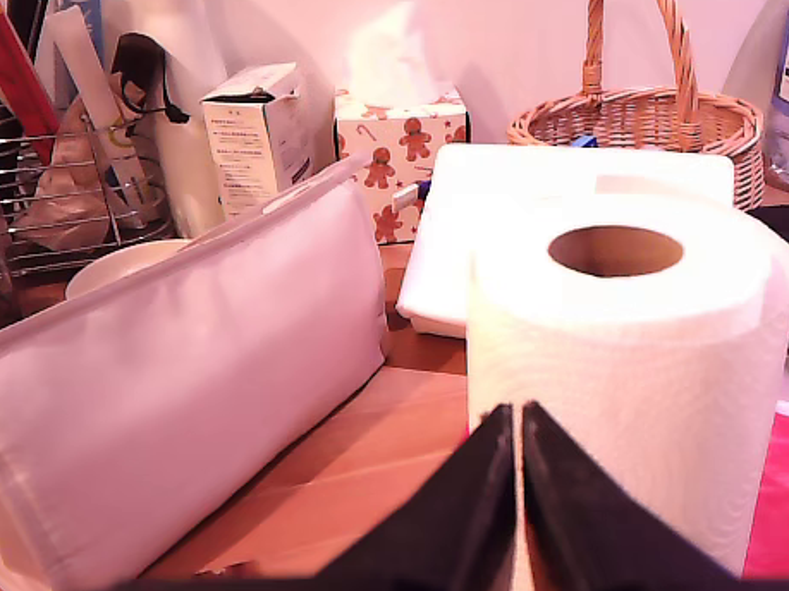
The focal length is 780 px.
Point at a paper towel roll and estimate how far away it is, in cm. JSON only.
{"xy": [635, 313], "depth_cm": 21.2}
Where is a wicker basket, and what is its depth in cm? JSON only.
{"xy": [660, 129], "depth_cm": 73.7}
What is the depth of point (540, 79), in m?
0.778
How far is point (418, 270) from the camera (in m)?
0.539
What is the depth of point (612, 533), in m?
0.087
